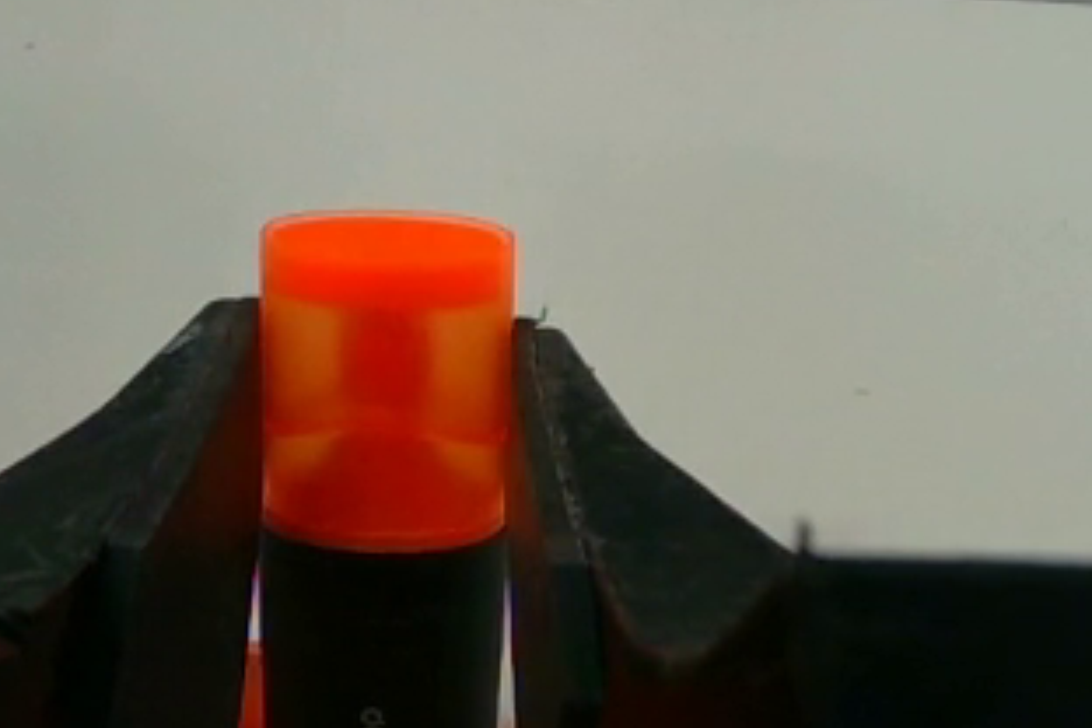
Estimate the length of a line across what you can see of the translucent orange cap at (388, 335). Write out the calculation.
Real size ≈ 3.1 cm
Opposite edges: (388, 215), (388, 551)
Size in pixels = 551 - 215 = 336 px
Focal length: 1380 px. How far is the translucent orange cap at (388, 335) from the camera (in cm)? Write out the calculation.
Depth = focal length · real size / size in pixels = 1380 · 3.1 / 336 = 12.7 cm
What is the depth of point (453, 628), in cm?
12.8
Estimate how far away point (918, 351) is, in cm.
29.1
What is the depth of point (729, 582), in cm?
7.9
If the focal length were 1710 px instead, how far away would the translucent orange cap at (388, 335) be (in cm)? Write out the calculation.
Depth = focal length · real size / size in pixels = 1710 · 3.1 / 336 = 15.8 cm
